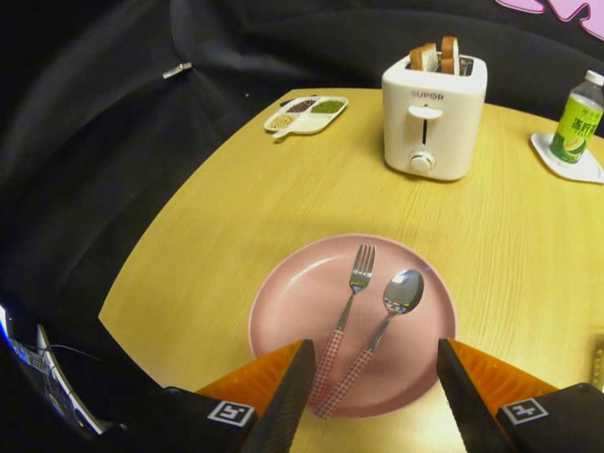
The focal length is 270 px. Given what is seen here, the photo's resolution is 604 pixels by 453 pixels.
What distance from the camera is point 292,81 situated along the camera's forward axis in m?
0.777

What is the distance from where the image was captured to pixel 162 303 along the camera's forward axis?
0.341 m

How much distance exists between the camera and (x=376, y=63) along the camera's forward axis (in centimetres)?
58.2

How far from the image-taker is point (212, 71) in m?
0.794

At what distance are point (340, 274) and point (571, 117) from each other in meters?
0.443

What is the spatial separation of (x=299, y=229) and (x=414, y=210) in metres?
0.153

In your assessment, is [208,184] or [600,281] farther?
[208,184]

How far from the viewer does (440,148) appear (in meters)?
0.295

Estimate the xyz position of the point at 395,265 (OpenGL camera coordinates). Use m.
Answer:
(0.097, -0.048, -0.268)

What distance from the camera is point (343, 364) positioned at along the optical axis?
0.725 feet

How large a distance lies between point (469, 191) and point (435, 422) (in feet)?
1.086

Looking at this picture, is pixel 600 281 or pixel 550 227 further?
pixel 550 227

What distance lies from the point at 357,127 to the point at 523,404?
54.1 centimetres

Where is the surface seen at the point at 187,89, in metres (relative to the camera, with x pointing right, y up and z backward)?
(-0.463, 0.562, -0.801)

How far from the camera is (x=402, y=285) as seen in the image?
0.252 m

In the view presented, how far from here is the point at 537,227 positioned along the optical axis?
24.6cm

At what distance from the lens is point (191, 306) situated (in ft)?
1.063

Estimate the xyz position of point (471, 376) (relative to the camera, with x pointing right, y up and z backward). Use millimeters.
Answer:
(67, -75, -81)

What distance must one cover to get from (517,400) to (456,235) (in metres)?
0.261

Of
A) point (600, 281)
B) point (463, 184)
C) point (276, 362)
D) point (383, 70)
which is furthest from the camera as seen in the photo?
point (383, 70)

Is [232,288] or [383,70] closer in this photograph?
[232,288]

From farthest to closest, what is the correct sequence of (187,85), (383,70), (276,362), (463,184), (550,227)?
(187,85) > (383,70) > (463,184) > (550,227) > (276,362)

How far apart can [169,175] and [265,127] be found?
0.526m
